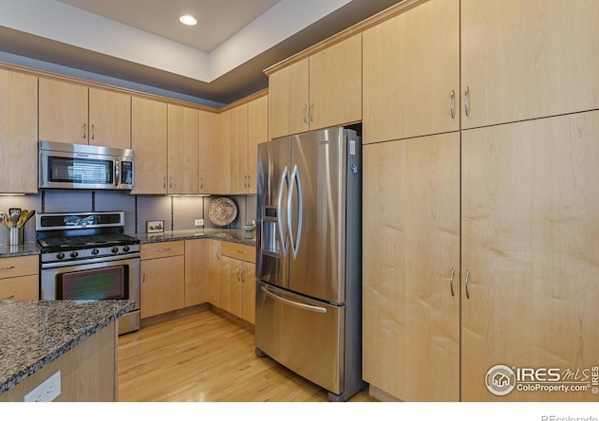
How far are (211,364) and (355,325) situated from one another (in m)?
1.27

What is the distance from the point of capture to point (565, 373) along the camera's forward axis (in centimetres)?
136

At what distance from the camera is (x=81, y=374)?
1031 millimetres

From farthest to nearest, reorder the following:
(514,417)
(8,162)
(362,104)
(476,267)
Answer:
(8,162) > (362,104) > (476,267) > (514,417)

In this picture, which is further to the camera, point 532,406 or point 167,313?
point 167,313

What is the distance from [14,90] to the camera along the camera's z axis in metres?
2.69

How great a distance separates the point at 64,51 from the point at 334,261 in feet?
10.4

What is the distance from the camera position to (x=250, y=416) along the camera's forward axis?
95 cm

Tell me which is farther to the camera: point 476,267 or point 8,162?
point 8,162

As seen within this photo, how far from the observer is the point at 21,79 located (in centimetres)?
272

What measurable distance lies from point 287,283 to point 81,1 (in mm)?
2970

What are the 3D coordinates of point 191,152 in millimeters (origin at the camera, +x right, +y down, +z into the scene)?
(-1314, -708, 3808)

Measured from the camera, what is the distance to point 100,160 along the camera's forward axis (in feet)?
10.3

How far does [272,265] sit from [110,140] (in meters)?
2.23

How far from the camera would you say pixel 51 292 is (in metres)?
2.63

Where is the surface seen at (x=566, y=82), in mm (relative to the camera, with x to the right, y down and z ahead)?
(1117, -539, 1323)

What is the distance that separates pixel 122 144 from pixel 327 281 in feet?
8.75

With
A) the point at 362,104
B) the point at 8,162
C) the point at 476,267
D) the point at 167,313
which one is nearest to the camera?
the point at 476,267

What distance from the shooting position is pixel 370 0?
7.24 ft

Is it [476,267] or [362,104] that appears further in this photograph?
[362,104]

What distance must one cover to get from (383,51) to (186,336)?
2.98 m

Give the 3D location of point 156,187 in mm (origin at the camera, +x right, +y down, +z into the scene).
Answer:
(-1618, -262, 3539)

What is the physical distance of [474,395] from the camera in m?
1.60
